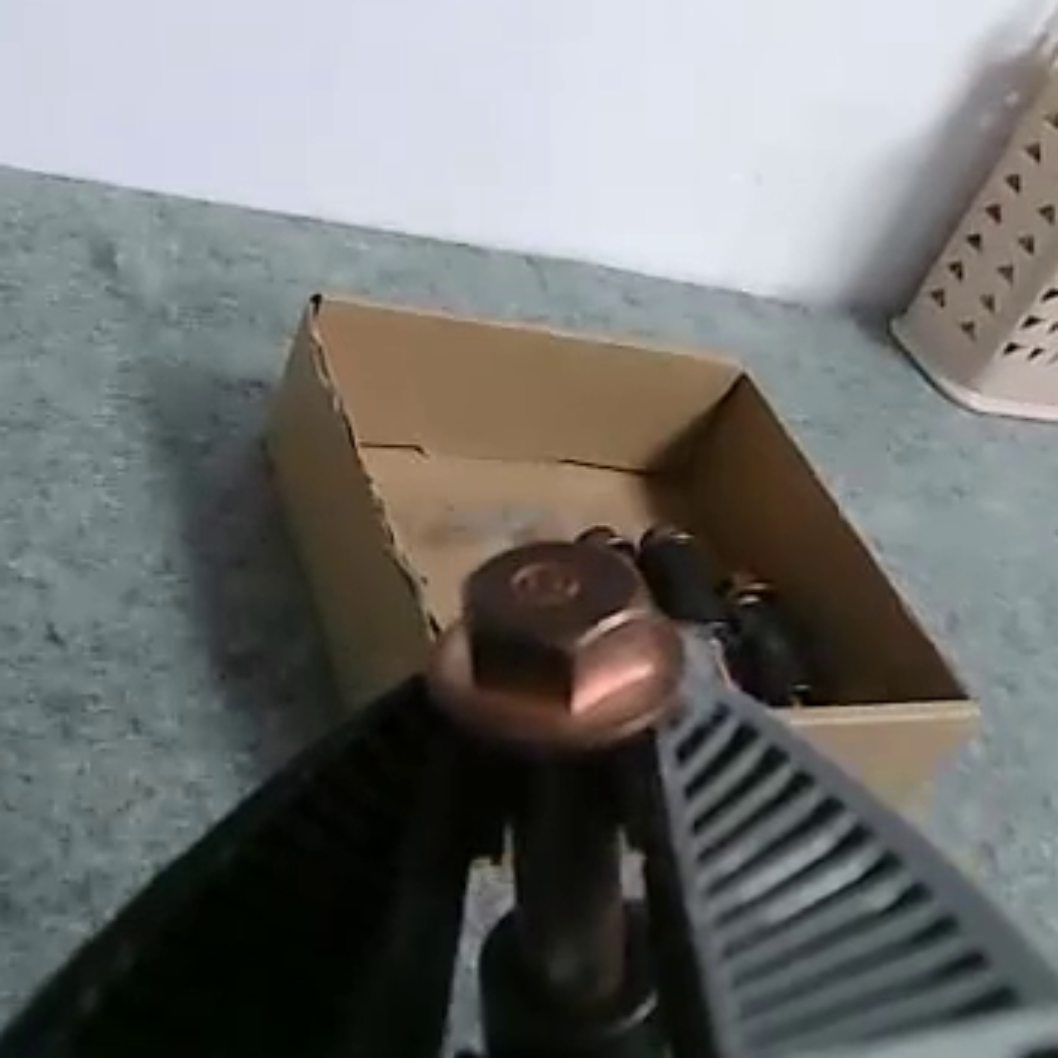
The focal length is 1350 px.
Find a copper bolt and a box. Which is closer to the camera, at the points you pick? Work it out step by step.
Copper bolt: pixel (560, 656), depth ≈ 11.3 cm
Box: pixel (434, 443), depth ≈ 42.1 cm
Comparison: 11.3 < 42.1
Answer: copper bolt
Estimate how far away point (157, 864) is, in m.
0.276
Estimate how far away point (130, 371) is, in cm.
39.5
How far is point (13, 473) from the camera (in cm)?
34.3
